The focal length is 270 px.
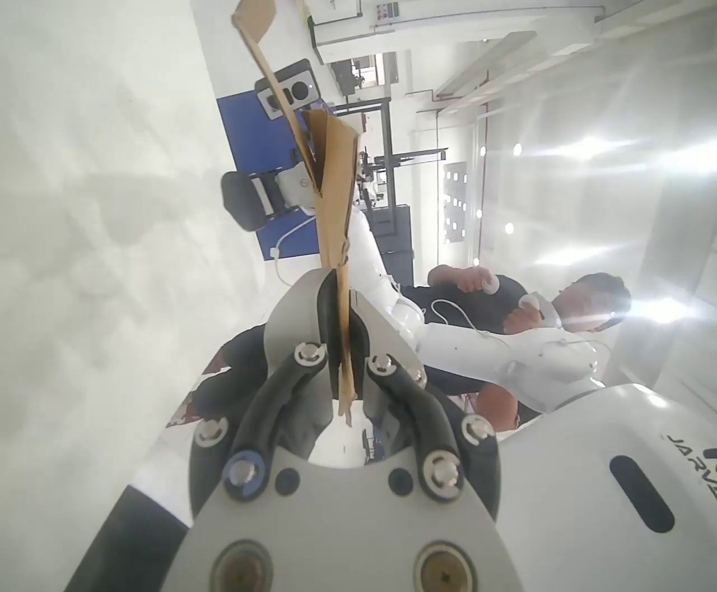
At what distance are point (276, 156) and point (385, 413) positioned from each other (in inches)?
26.66

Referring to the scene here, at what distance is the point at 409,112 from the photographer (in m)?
7.090

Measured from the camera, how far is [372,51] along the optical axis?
5166 mm

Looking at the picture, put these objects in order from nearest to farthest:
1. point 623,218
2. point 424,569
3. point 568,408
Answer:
point 424,569
point 568,408
point 623,218

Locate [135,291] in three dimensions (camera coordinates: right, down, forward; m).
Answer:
(-0.228, -0.005, 0.279)

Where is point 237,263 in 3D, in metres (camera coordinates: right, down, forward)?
(-0.209, -0.062, 0.502)

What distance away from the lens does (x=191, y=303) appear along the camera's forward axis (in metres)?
0.365

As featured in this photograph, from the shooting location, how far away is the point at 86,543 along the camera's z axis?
0.192 m

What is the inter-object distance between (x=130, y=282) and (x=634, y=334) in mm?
7692

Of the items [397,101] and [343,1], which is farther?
[397,101]

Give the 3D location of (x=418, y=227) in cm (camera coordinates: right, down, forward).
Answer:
(200.5, -193.1, 759.9)

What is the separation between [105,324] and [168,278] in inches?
3.92

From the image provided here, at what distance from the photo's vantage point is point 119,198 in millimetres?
268

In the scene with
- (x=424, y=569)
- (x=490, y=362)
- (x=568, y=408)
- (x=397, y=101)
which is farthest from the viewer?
(x=397, y=101)

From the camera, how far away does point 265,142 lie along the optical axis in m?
0.611

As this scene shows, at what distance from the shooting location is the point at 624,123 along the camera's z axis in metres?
4.421

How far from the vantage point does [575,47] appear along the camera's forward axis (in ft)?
14.578

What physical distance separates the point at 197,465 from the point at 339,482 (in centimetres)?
3.6

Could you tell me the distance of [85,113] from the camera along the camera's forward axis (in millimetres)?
233

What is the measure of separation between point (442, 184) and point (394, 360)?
8.298 metres

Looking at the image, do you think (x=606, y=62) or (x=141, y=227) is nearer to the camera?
(x=141, y=227)

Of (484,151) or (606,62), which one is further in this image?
(484,151)

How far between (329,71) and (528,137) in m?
4.966
